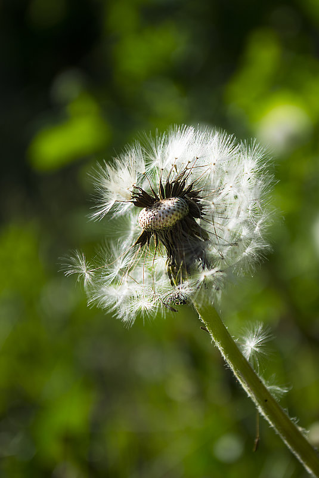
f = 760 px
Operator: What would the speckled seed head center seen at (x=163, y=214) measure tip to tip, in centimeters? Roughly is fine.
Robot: About 1 centimeter
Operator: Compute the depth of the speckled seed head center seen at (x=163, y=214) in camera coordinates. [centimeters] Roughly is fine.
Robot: About 14 centimeters
